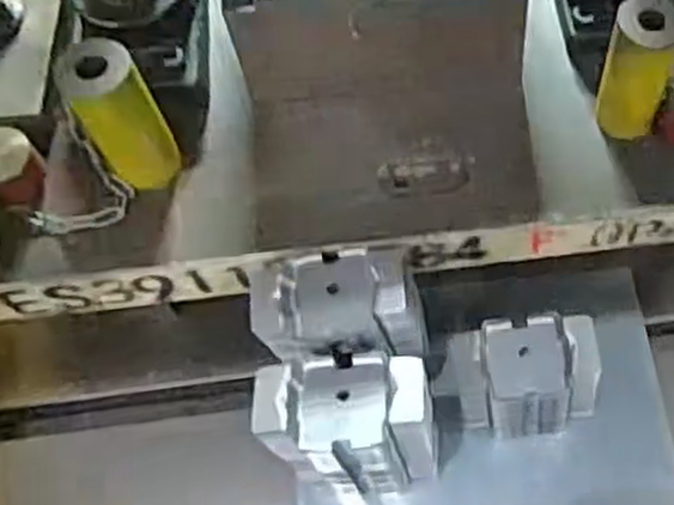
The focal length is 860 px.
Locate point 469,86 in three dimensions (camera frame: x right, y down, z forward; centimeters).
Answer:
(8.7, -10.8, 55.5)

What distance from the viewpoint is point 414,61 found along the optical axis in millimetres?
555

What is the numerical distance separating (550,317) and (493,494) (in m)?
0.138

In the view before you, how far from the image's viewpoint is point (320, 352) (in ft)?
1.669

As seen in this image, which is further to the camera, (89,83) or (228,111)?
(228,111)

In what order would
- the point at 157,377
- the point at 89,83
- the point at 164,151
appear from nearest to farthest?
1. the point at 89,83
2. the point at 164,151
3. the point at 157,377

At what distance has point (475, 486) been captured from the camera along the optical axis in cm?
59.6

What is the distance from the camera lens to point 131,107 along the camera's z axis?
1.704ft

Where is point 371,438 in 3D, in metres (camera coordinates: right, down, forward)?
(0.020, 0.101, 0.473)

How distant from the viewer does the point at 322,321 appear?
0.516m

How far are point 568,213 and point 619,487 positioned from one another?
0.202 metres

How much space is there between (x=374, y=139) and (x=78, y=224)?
0.608 feet

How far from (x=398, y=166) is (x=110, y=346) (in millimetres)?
253

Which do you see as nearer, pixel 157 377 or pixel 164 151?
pixel 164 151

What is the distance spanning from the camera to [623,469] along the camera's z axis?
1.901 ft

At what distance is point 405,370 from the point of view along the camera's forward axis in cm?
47.8

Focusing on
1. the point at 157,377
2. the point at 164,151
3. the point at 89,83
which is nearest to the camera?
the point at 89,83

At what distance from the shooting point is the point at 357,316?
0.511 metres

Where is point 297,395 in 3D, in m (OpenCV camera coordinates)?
(-0.019, 0.079, 0.489)

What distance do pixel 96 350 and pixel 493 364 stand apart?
0.290 meters

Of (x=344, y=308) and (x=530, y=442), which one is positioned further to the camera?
(x=530, y=442)

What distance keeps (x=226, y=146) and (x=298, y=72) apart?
70mm

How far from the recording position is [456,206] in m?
0.553
